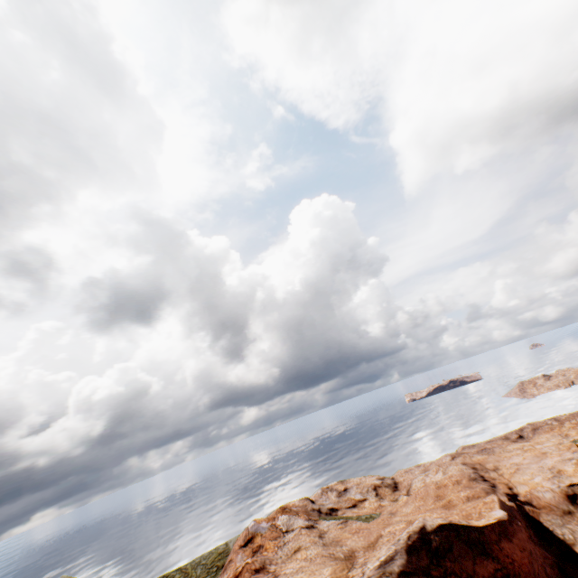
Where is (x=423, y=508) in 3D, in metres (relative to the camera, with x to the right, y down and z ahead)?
(13.18, 21.51, 28.39)

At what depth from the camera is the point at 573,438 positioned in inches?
1724

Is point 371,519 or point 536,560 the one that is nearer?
point 536,560

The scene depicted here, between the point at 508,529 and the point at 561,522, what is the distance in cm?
1302

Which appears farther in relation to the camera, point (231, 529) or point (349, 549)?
point (231, 529)

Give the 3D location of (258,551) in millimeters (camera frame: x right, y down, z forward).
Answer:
(-2208, 19149, 21094)

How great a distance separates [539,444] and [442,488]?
2054cm

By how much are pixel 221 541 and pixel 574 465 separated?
74545 millimetres

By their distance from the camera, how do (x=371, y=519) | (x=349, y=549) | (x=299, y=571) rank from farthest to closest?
(x=371, y=519), (x=349, y=549), (x=299, y=571)

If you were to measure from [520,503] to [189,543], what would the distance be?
3309 inches

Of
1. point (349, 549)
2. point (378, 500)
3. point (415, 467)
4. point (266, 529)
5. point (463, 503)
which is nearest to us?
point (349, 549)

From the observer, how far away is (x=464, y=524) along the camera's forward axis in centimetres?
1650

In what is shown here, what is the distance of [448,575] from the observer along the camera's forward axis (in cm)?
1415

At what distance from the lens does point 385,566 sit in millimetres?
13953

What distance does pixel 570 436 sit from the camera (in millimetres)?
44562

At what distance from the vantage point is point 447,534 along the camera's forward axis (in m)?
15.2

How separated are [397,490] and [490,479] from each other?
11.0 meters

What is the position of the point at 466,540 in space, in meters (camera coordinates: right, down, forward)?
(9.54, 13.52, 15.53)

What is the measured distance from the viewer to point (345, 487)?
38.3m

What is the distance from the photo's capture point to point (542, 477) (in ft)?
99.2

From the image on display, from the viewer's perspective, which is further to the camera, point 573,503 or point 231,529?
point 231,529

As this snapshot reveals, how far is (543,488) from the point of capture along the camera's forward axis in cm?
2848

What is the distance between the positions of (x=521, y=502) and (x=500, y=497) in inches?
81.7
